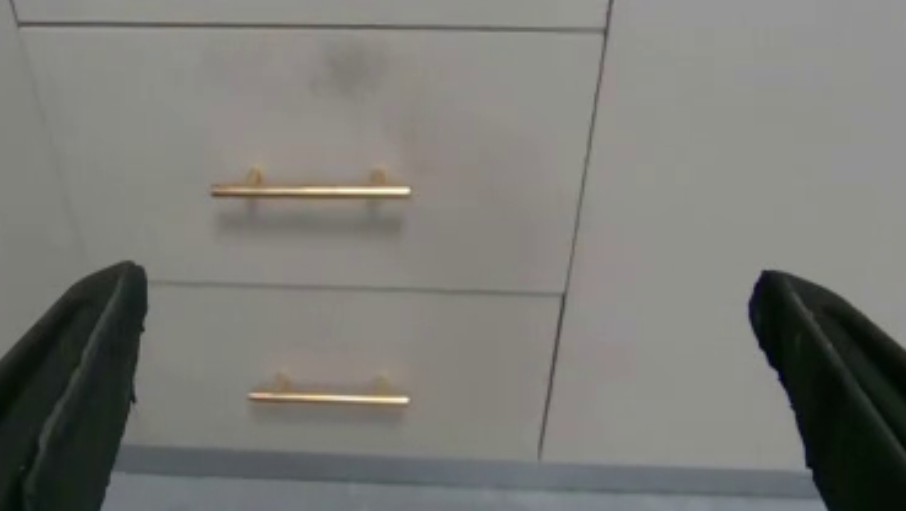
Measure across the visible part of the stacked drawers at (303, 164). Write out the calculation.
Actual span ≈ 40.9 cm
Endpoints: (62, 164), (580, 164)
Apparent span = 580 - 62 = 518 px
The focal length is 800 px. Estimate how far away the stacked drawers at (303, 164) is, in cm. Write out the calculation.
Distance from the camera = focal length * actual span / apparent span = 800 * 40.9 / 518 = 63.2 cm
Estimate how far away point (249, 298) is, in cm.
72.5
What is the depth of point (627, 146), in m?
0.608
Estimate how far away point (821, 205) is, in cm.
63.8
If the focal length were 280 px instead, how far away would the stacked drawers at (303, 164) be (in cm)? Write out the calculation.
Distance from the camera = focal length * actual span / apparent span = 280 * 40.9 / 518 = 22.1 cm
